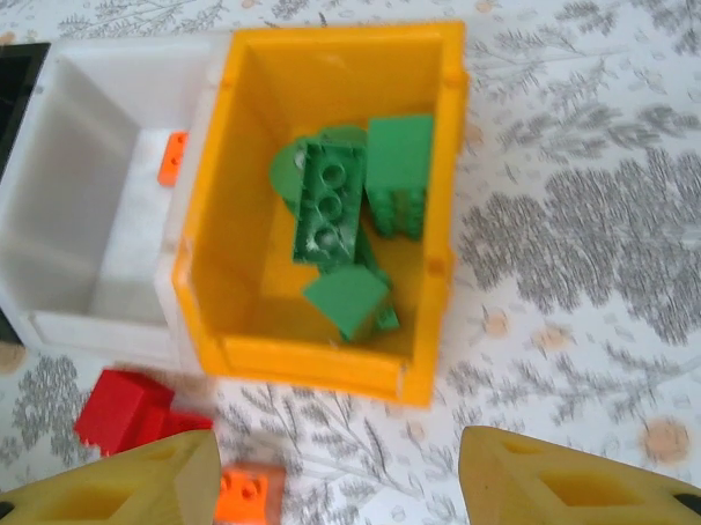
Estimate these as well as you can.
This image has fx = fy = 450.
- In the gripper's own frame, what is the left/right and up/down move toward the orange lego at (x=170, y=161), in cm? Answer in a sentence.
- Slide 10.7 centimeters left and 1.6 centimeters up.
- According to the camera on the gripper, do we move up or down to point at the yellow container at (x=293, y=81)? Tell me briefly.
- Needs to go up.
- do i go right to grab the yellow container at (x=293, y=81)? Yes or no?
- No
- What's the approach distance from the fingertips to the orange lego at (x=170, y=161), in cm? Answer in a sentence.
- The orange lego at (x=170, y=161) is 23.1 centimeters ahead.
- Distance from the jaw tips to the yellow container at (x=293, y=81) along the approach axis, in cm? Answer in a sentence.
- It's 20.8 centimeters.
